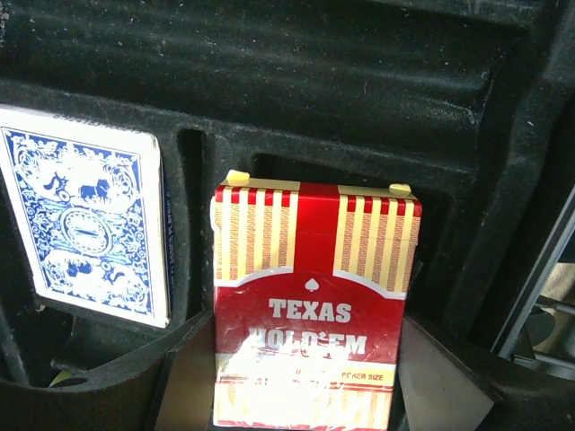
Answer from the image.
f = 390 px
hey which is further back, the point at (569,312) or the point at (521,29)
A) the point at (569,312)
B) the point at (521,29)
-> A
What's the depth of the point at (389,214) in this frame?
A) 4.7 inches
B) 9.2 inches
C) 2.4 inches
-> A
What's the z-distance of the point at (289,145) from the camera?
A) 2.8 inches
B) 4.9 inches
C) 0.9 inches
D) 1.6 inches
-> B
Less than 2 inches between the lens and the point at (281,197)?
A) Yes
B) No
-> B
distance camera the point at (508,388)
A) 2.4 inches
B) 1.2 inches
-> A
